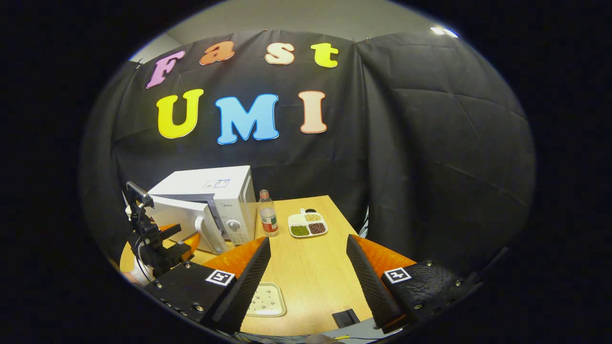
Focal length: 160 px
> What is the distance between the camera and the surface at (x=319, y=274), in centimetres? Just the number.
37.6
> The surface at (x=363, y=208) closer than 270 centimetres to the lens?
yes
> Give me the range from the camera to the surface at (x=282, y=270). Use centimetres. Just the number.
39.1
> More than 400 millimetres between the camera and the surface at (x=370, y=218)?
yes
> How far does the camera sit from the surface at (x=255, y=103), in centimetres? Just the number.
71.9
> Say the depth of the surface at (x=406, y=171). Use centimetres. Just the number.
64.5
